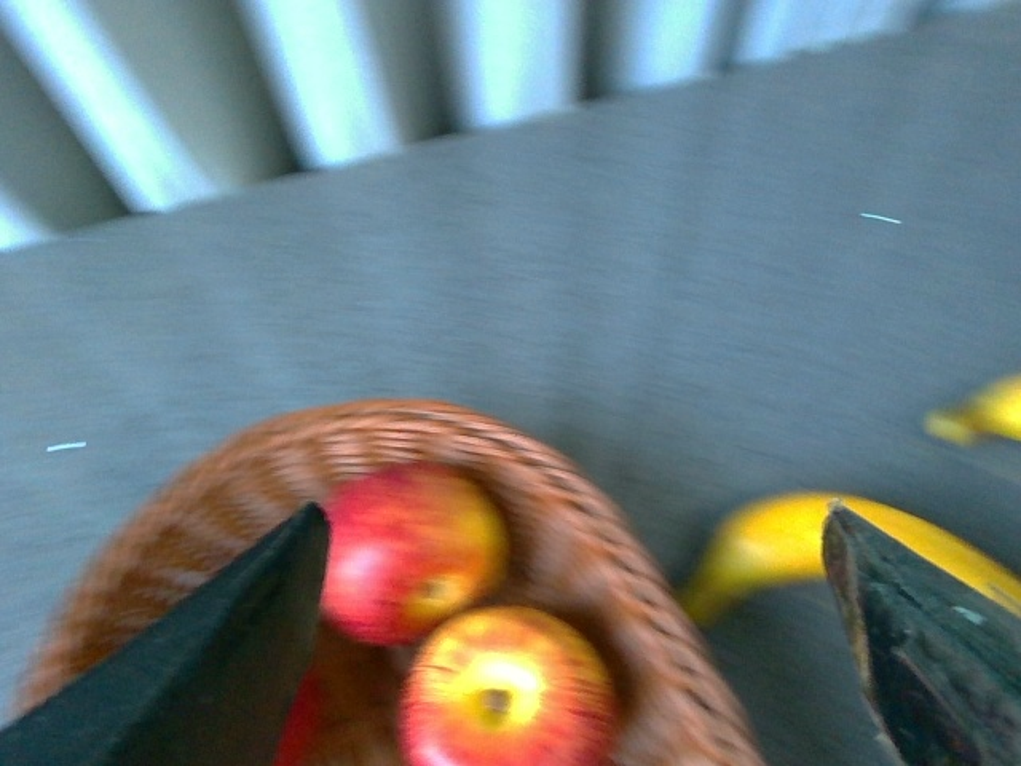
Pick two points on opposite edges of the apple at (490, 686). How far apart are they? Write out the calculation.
True size ≈ 7.2 cm
Edge pixels: (404, 686), (611, 686)
Size in pixels = 611 − 404 = 207 px
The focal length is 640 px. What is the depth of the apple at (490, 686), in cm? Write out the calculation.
Distance from the camera = focal length × true size / size in pixels = 640 × 7.2 / 207 = 22.3 cm
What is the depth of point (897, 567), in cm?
8.3
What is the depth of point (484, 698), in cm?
20.8
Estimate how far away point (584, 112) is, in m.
0.54
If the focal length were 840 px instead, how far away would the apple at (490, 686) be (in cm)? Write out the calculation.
Distance from the camera = focal length × true size / size in pixels = 840 × 7.2 / 207 = 29.2 cm
